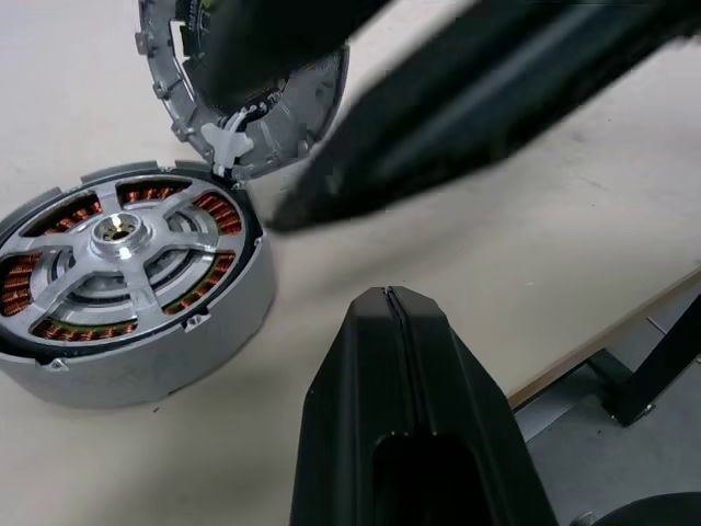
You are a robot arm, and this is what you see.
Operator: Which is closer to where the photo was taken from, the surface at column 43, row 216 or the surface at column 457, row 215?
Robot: The surface at column 43, row 216.
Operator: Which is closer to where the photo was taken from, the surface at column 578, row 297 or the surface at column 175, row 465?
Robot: The surface at column 175, row 465.
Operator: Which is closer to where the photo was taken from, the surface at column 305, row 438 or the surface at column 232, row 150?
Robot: The surface at column 305, row 438.
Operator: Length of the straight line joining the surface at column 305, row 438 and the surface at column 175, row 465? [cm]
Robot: About 7.1cm, straight-line.
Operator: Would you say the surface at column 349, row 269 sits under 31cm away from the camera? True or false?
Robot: true
